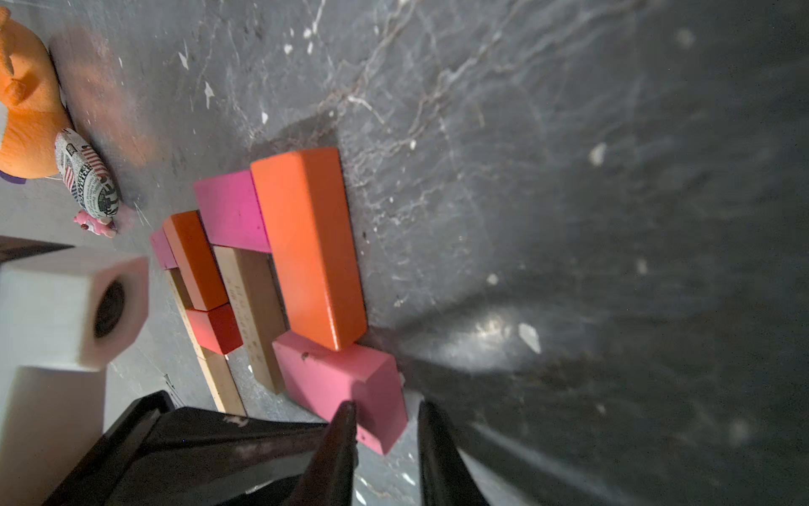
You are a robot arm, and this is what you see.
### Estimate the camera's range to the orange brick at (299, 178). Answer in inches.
Roughly 3 inches from the viewpoint.

